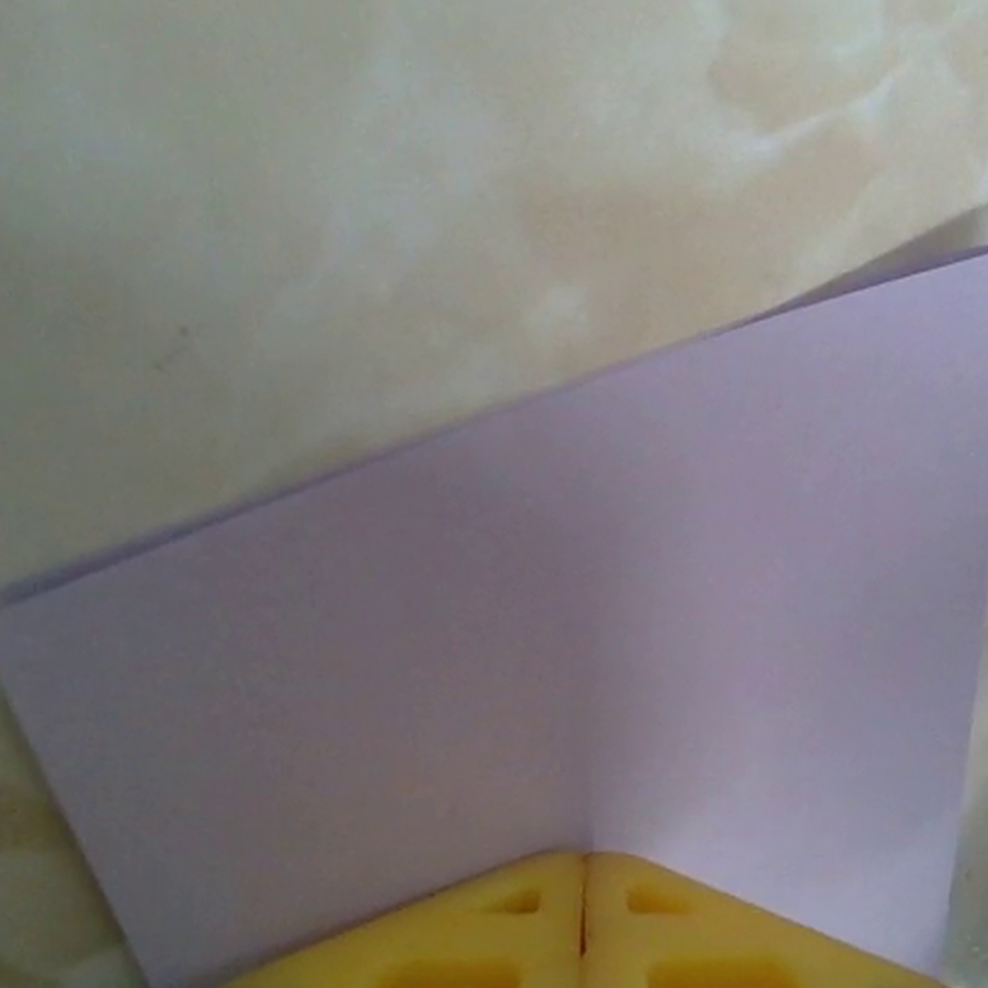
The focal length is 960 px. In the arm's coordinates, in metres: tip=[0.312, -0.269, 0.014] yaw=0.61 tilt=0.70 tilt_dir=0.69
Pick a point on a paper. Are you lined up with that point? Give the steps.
Paper: pixel (542, 617)
Spot straight below the gripper: (574, 893)
Error right in the image ≈ -0.004 m
Error up in the image ≈ 0.032 m
Image right, in the arm's axes = (cos(yaw), sin(yaw)) = (cos(0.61), sin(0.61)) = (0.820, 0.573)
Image up, in the arm's axes = (-sin(yaw), cos(yaw)) = (-0.573, 0.820)
Move = error right · image right + error up · image up = -0.004 · (0.820, 0.573) + 0.032 · (-0.573, 0.820) = (-0.022, 0.024) m
New position = tip + move = (0.312, -0.269) + (-0.022, 0.024) = (0.290, -0.245) m
Distance to move = √((-0.022)² + 0.024²) = 0.033 m
Lined up (within 0.02 m)? 0.033 ≥ 0.02, so no
